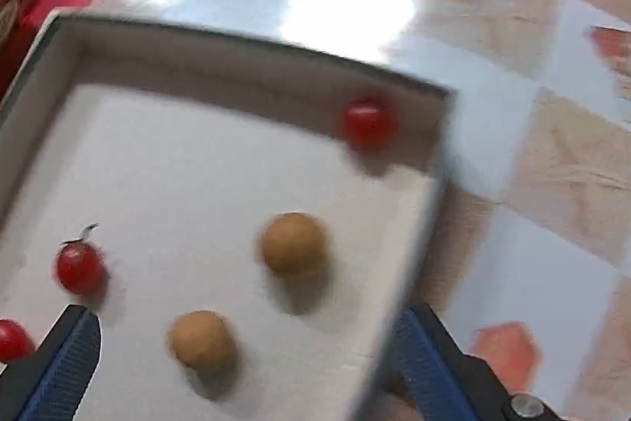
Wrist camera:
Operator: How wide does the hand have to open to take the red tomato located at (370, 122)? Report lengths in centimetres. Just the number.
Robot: 2.2
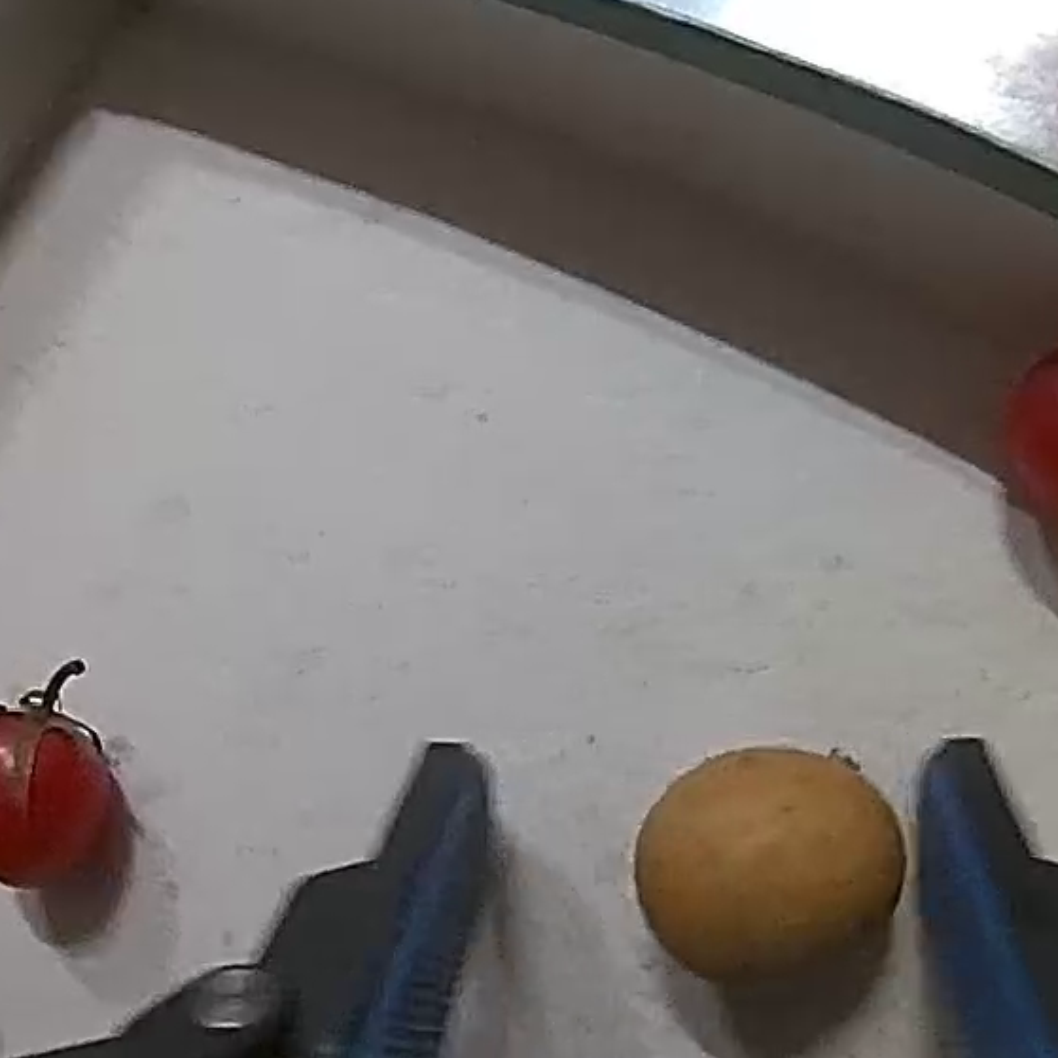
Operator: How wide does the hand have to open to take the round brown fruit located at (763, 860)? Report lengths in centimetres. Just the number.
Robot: 2.7
